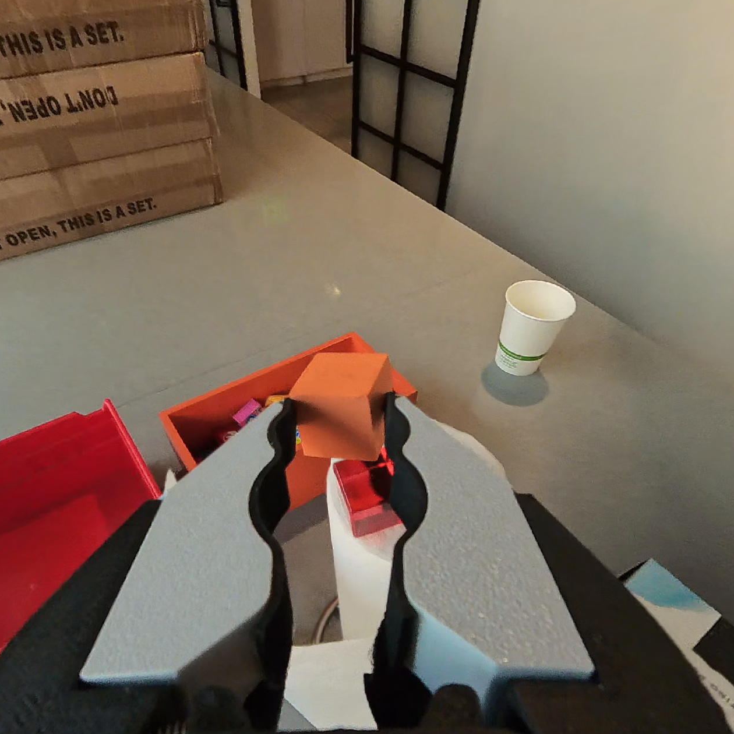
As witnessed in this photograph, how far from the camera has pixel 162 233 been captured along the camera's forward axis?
3.178 feet

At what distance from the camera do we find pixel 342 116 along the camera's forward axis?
4.378 metres

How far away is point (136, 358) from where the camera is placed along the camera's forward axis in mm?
692

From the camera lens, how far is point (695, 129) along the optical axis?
1.936 meters

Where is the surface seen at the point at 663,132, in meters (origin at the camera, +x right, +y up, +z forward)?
(1.108, 0.848, 2.021)

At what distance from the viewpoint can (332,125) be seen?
4.226m

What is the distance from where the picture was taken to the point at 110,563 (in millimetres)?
73

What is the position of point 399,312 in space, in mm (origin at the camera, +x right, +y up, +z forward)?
(49, 78, 805)

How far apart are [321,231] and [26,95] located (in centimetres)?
51.0

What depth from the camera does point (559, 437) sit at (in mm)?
618

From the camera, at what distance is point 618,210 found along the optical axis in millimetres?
2248

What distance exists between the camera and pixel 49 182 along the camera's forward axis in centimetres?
85.2

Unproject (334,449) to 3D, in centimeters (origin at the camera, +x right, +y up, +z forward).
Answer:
(-1.1, -2.8, 14.7)

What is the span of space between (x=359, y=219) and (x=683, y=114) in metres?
1.588

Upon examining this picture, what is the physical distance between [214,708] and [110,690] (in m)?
0.015
